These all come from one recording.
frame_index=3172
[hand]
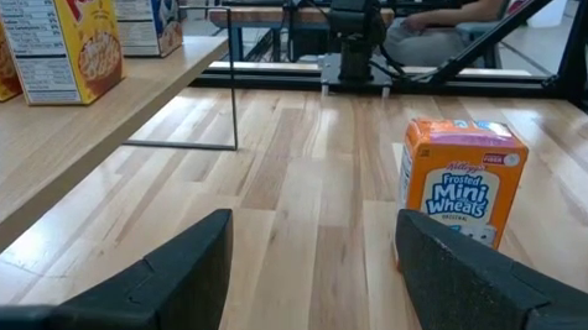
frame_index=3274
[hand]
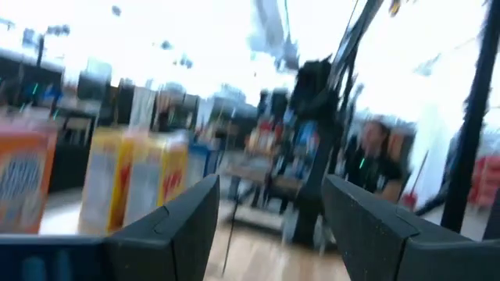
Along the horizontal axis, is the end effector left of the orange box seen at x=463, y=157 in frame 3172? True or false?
True.
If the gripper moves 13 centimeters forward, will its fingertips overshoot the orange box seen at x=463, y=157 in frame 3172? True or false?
False.
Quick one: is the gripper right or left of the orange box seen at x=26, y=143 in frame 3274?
Right.
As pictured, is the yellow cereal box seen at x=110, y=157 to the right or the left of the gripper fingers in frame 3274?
Left.
